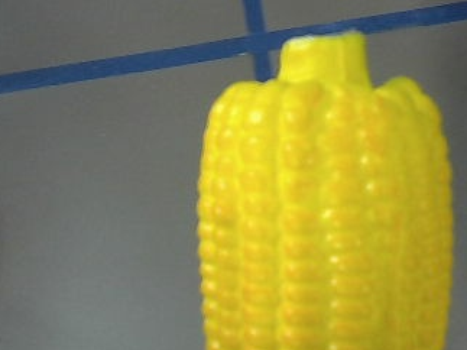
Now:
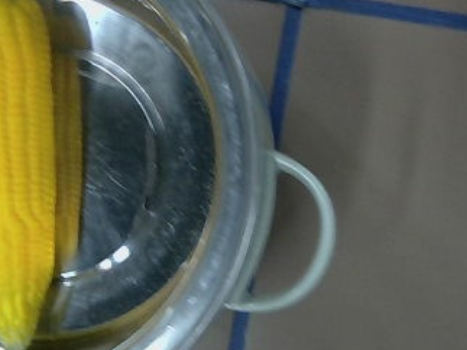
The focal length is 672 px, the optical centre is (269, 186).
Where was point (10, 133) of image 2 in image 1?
out of view
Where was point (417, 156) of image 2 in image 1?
[4, 241]
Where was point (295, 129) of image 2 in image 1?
out of view
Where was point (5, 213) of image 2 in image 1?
out of view
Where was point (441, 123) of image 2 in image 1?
[17, 198]
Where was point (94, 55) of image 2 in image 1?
out of view
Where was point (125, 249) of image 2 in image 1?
out of view
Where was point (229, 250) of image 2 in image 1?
out of view
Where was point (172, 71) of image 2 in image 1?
out of view
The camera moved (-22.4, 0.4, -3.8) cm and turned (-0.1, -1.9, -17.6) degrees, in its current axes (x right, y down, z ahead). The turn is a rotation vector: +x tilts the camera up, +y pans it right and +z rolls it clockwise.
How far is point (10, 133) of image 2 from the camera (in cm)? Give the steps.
Match in image 1: out of view, so can't triangulate
Depth by eye ~ 32.0 cm
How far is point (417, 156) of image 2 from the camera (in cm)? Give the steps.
Match in image 1: (4, 241)
Lens distortion: small
Corrected for the turn = (4, 241) rotated by (0.1, 1.9, 17.6) degrees = (25, 161)
Shift in x = 25 - 417 = -392 px
Pixels from centre = 25 - 269 = -244 px
Depth = (focal length * move right - pixels from centre * move ahead) / shift = (672 * (-22.4) - (-244) * (-3.8)) / (-392) = (-15052.8 - 927.2) / (-392) = -15980 / (-392) = 40.8 cm
